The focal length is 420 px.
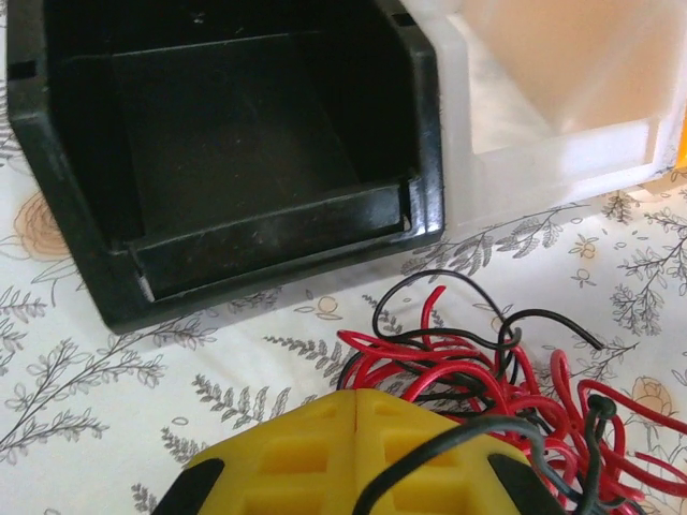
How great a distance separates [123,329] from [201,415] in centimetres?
4.1

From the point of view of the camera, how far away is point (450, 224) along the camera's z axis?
0.527 ft

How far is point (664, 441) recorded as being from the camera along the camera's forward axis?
0.159 m

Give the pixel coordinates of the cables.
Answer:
(472, 359)

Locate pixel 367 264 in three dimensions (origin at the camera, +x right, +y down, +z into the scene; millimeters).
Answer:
(9, 3, 182)

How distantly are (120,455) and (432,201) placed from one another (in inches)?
5.40

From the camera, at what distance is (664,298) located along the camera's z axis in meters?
0.191

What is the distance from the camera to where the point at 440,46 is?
13.3 cm

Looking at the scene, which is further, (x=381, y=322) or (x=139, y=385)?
(x=381, y=322)

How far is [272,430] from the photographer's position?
7.3 cm

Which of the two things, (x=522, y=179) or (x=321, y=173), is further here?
(x=321, y=173)

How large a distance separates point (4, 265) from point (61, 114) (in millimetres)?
87

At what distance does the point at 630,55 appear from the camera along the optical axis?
0.189 meters

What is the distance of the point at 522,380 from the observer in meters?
0.158

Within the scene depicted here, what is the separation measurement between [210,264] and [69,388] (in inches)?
2.75

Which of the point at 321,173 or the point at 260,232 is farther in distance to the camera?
the point at 321,173

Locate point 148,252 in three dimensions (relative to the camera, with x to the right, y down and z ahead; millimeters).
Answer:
(-59, -2, 125)

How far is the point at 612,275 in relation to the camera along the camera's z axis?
194 millimetres

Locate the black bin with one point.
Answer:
(248,161)
